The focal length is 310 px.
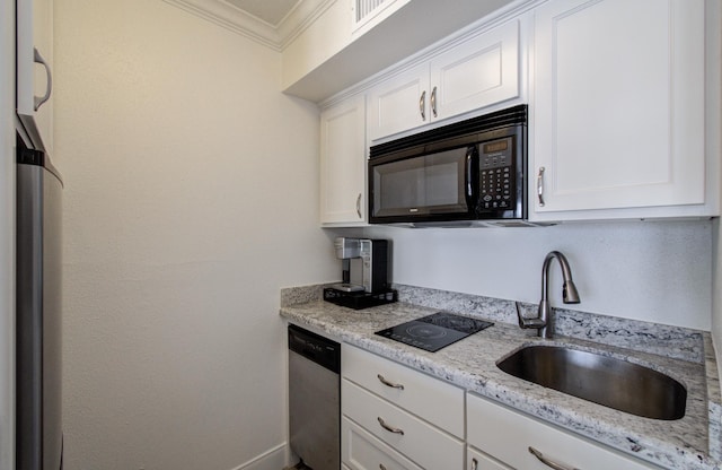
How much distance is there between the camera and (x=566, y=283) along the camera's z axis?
122 centimetres

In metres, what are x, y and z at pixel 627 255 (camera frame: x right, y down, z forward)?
(1.03, 0.08, 1.21)

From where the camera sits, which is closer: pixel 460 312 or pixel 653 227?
pixel 653 227

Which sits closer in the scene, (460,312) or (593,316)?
(593,316)

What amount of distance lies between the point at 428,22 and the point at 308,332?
5.20 feet

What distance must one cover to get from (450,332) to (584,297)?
568 millimetres

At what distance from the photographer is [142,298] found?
143 cm

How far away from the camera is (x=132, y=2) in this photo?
4.58 ft

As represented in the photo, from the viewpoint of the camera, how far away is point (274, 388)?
6.13 ft

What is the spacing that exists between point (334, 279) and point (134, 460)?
1.33m

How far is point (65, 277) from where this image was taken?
1.25 metres

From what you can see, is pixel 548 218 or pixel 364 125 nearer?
pixel 548 218

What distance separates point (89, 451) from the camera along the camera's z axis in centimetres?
130

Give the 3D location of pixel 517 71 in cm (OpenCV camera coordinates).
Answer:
(58, -61, 117)

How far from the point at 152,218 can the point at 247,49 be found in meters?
1.07

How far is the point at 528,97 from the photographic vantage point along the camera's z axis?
1159 millimetres

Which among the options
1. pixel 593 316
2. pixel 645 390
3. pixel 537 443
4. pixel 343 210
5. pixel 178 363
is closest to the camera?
pixel 537 443

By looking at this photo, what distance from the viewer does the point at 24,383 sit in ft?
1.70

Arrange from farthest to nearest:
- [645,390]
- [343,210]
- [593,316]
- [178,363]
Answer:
[343,210], [178,363], [593,316], [645,390]

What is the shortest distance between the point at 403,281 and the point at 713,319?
1343mm

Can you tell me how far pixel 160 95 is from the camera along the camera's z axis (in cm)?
148

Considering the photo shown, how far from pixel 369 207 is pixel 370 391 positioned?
36.5 inches

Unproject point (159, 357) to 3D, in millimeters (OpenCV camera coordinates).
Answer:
(-950, 578, 1475)
